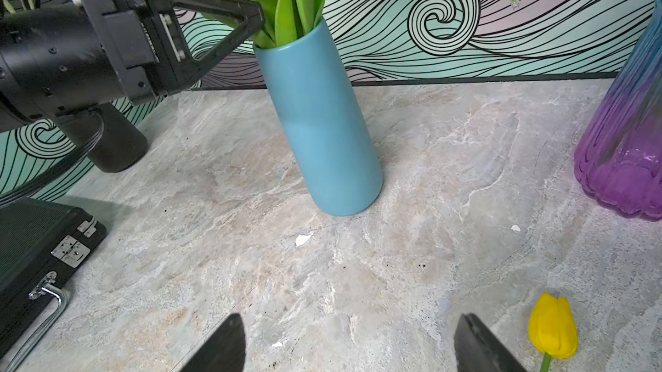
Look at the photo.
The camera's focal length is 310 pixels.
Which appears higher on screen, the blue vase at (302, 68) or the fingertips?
The blue vase at (302, 68) is higher in the frame.
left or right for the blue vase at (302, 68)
Left for the blue vase at (302, 68).
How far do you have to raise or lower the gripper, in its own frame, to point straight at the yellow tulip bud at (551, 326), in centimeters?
Go 14.2cm down.
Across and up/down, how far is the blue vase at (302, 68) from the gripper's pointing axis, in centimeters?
Move the gripper 4.0cm to the left and 3.1cm up.
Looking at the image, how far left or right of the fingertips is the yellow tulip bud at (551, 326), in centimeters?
Something like 16.6cm to the right.
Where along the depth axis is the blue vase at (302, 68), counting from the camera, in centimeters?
Depth: 27.3cm.
